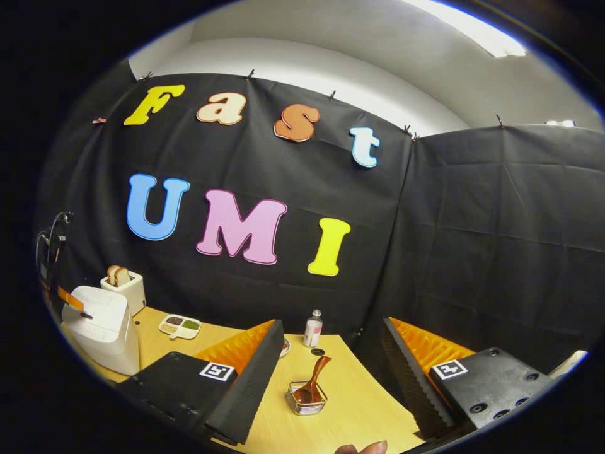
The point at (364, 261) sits 1028 mm from the camera.
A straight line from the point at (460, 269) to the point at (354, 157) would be 851 mm long.
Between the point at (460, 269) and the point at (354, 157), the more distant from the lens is the point at (354, 157).
